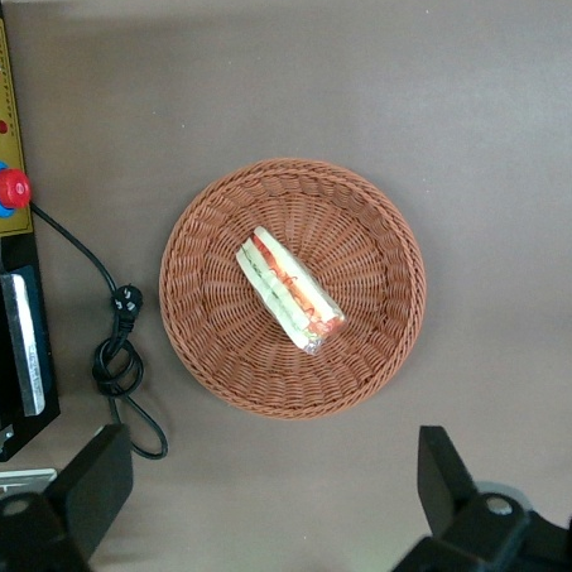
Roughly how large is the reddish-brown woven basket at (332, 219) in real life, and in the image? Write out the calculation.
Actual size ≈ 28.8 cm
Opposite edges: (160, 289), (424, 289)
Size in pixels = 424 - 160 = 264 px
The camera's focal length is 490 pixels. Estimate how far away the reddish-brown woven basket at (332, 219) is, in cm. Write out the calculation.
Distance = focal length · actual size / size in pixels = 490 · 28.8 / 264 = 53.5 cm
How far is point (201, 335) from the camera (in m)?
0.571
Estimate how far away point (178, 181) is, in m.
0.569
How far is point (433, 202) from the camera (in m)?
0.574
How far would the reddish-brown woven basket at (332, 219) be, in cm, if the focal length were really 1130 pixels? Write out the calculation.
Distance = focal length · actual size / size in pixels = 1130 · 28.8 / 264 = 123.3 cm
